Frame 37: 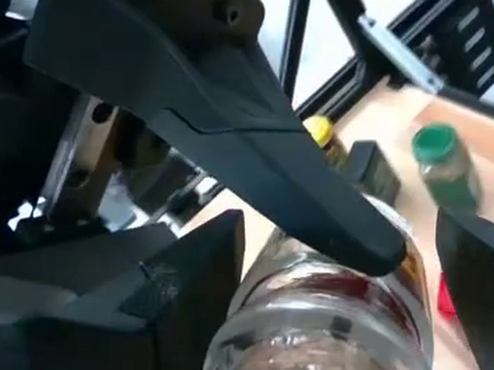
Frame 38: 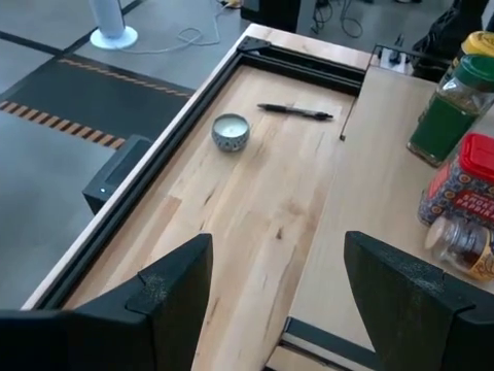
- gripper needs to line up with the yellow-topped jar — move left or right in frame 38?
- right
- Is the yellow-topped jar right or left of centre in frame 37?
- right
